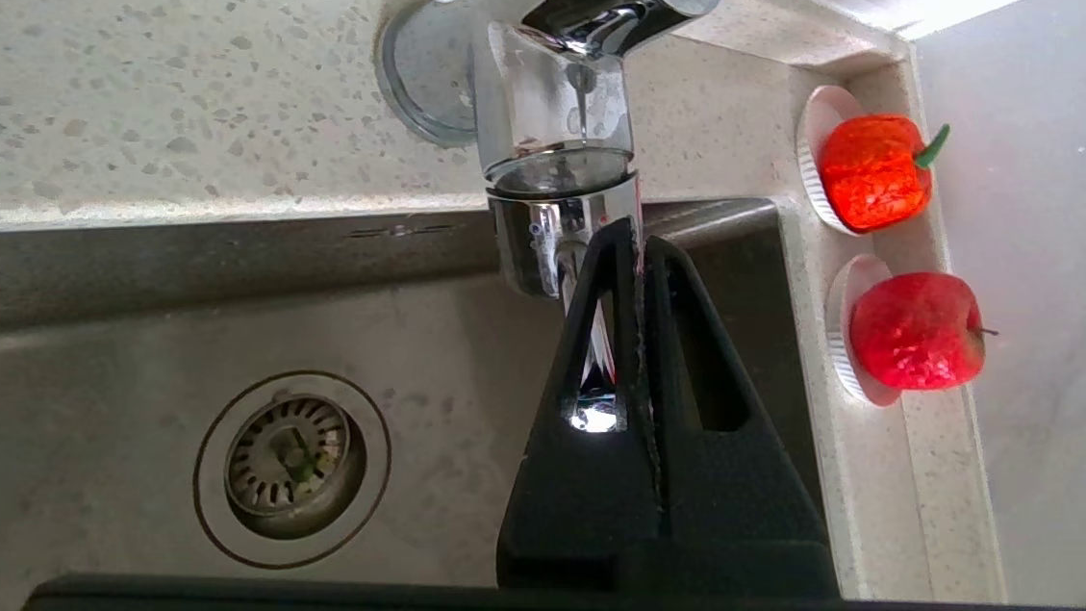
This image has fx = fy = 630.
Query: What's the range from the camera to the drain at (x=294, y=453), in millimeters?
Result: It's roughly 394 millimeters from the lens.
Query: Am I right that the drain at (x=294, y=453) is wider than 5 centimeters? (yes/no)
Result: yes
